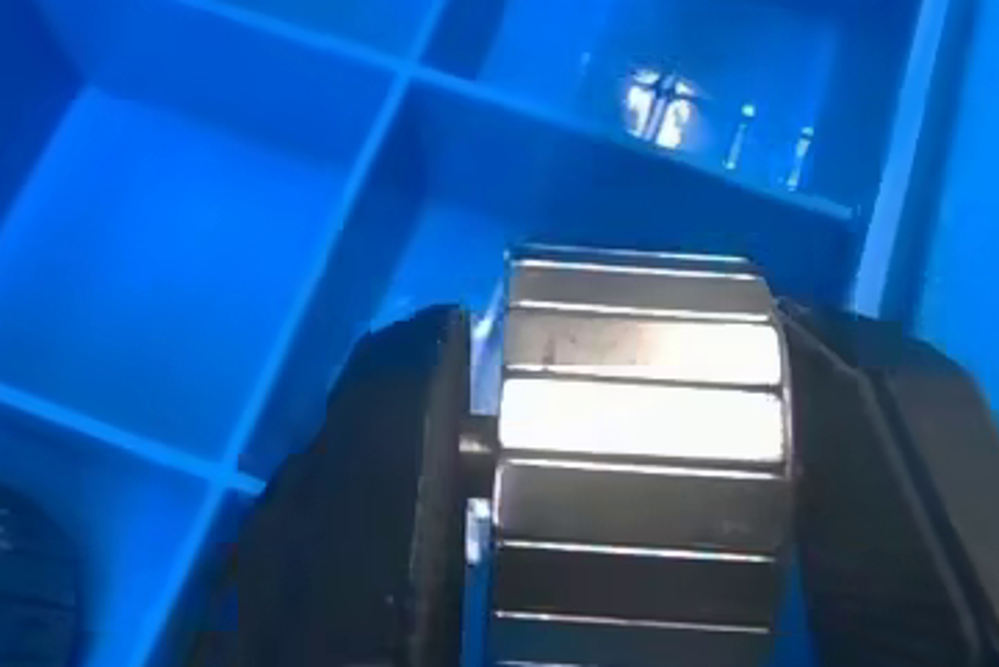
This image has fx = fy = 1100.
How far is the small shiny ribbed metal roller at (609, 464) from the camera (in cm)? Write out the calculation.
Physical size ≈ 2.3 cm
Endpoints: (495, 459), (793, 474)
Size in the image = sqrt((793 - 495)^2 + (474 - 459)^2) = 298 px
Distance from the camera = focal length * physical size / size in the image = 1100 * 2.3 / 298 = 8.5 cm
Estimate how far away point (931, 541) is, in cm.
6.5
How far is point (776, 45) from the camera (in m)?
0.18
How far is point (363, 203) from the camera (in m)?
0.14
